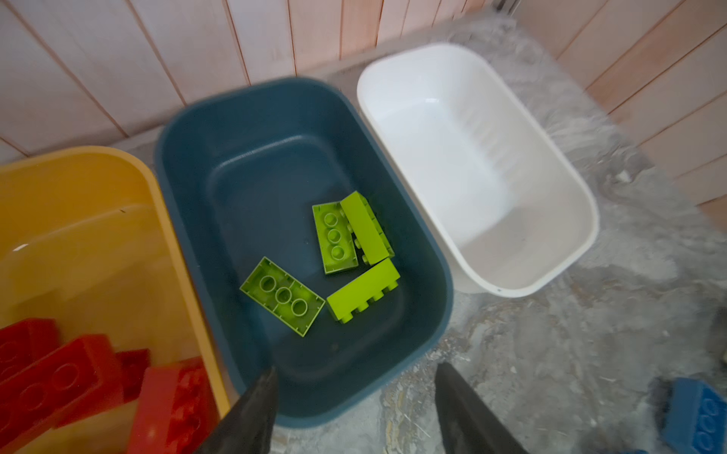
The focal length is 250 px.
Which has more distance from the camera: the spot at pixel x=511, y=411 or the yellow tub at x=78, y=188?
The spot at pixel x=511, y=411.
Which has more distance from the camera: the spot at pixel x=245, y=249 or the spot at pixel x=595, y=91?
The spot at pixel x=595, y=91.
Which has more distance from the camera: the spot at pixel x=262, y=69 or the spot at pixel x=414, y=398?
The spot at pixel x=262, y=69.
need distance the spot at pixel x=588, y=313 to the yellow tub at x=78, y=188
Give it in cm.
48.5 centimeters.
What's the straight distance from the spot at pixel x=595, y=91 over to the spot at pixel x=414, y=398? Give it in cm.
54.8 centimeters.
